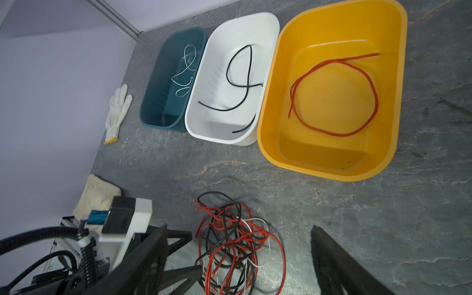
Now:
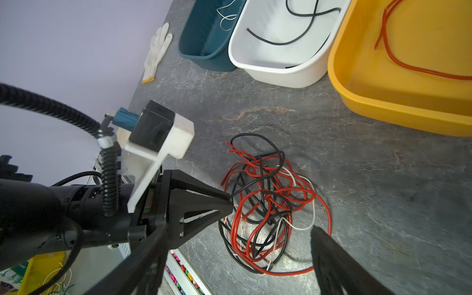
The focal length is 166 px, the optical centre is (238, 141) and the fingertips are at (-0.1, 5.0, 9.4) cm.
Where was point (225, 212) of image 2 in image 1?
[196, 276]
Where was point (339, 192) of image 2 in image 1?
[286, 226]
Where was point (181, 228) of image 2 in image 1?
out of view
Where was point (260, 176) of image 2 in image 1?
[225, 229]
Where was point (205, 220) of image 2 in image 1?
[180, 290]
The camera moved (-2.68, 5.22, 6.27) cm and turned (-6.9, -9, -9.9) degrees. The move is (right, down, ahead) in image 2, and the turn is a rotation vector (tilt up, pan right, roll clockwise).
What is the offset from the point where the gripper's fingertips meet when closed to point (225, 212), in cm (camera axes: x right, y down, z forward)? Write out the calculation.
In image 1: (196, 276)
Lens distortion: small, but non-square pixels can throw off triangulation
Depth by eye ≈ 20.7 cm
Right of the camera ≈ -1.6 cm
Down from the camera ≈ 8.2 cm
Offset = (right, down, depth) - fingertips = (-1.6, 8.2, 20.7) - (-0.1, 5.0, 9.4) = (-1.5, 3.2, 11.3) cm
Is that point where the fingertips would close? no
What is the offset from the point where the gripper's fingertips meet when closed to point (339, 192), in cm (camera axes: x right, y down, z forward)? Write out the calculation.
In image 1: (286, 226)
Lens distortion: small
Without the rotation = (286, 226) rotated by (6.9, 9, 9.9) degrees = (298, 215)
Parallax in x = 298 - 339 = -41 px
Pixels from centre = 298 - 238 = 60 px
Depth = (focal length * move right - pixels from centre * move ahead) / parallax = (166 * (-2.68) - 60 * 6.27) / (-41) = (-444.88 - 376.2) / (-41) = -821.08 / (-41) = 20.0 cm
Right of the camera ≈ 12.2 cm
Down from the camera ≈ 5.7 cm
Offset = (right, down, depth) - fingertips = (12.2, 5.7, 20.0) - (-0.1, 5.0, 9.4) = (12.3, 0.7, 10.6) cm
Is that point where the fingertips would close? no
